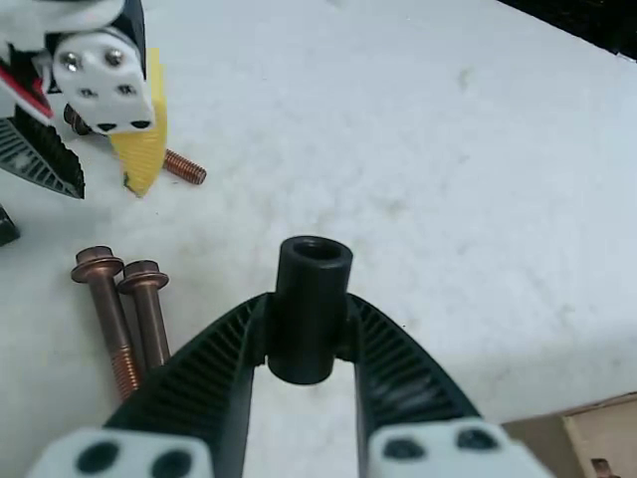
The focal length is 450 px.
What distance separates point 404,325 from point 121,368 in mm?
126

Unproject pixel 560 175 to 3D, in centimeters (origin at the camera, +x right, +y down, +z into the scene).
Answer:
(15.1, -4.1, 29.3)

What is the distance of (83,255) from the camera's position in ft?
0.613

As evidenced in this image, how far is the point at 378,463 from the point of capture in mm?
71

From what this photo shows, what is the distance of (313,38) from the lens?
31.7cm

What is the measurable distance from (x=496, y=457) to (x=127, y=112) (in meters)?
0.133

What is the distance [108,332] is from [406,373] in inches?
5.34

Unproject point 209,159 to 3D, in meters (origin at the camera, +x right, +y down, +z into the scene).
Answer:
(-0.065, -0.044, 0.246)

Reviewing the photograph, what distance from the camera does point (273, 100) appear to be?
0.278 m

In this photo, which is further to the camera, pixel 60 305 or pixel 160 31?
pixel 160 31

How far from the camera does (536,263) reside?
10.00 inches

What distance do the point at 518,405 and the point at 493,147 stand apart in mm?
161

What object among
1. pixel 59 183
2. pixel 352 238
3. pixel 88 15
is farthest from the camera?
pixel 352 238

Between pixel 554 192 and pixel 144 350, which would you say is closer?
pixel 144 350

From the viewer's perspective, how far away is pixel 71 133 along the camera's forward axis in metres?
0.238

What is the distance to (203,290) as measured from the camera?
20.9cm

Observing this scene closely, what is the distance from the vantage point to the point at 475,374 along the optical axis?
21.5 centimetres

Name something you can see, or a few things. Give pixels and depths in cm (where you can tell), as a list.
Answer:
- box (597, 438)
- upright black sleeve (311, 300): 11.8 cm
